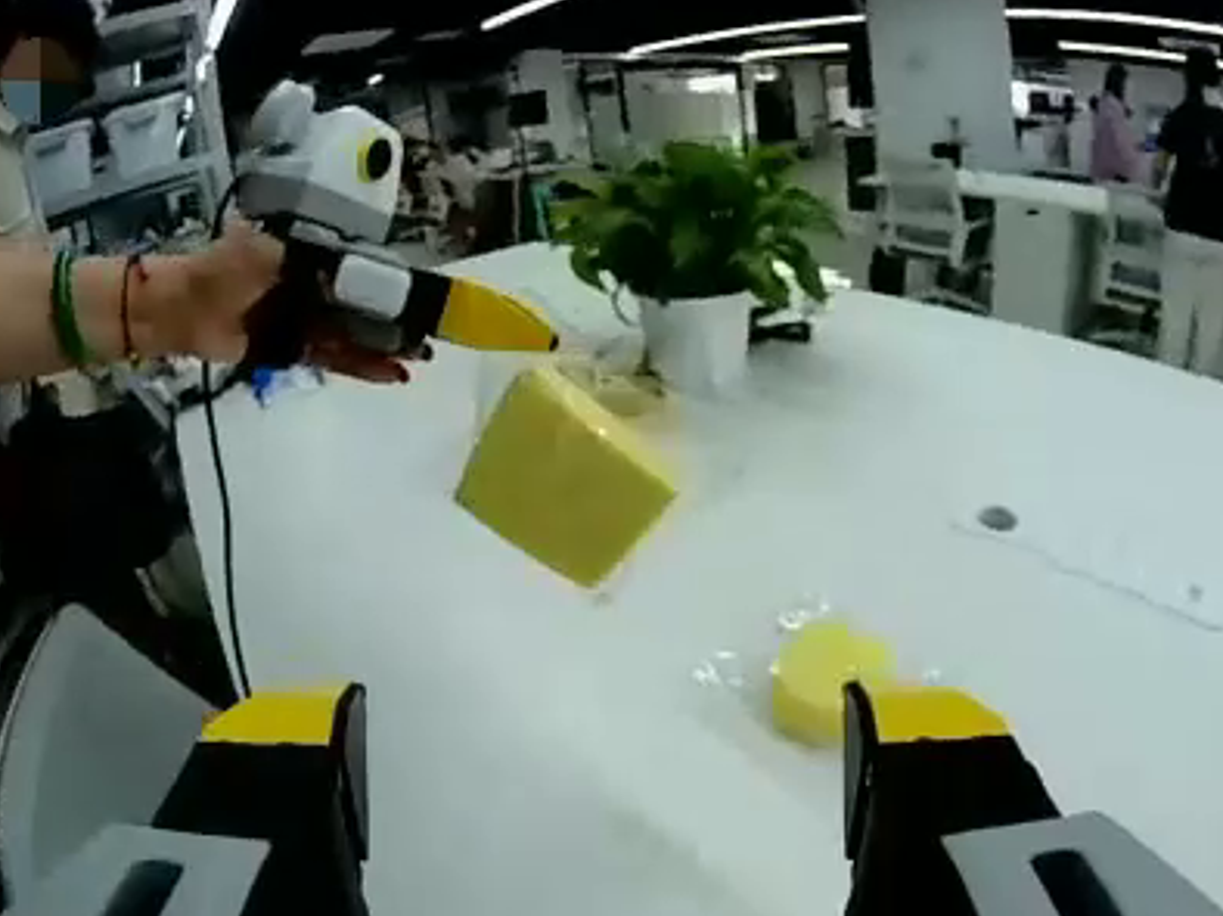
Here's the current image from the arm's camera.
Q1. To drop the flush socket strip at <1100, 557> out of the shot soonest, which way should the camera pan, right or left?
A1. left

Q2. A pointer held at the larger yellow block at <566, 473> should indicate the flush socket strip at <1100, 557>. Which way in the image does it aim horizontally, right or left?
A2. right

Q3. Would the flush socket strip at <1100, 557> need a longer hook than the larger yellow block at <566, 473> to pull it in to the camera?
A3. yes

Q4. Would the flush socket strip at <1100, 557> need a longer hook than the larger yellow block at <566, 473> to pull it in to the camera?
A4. yes

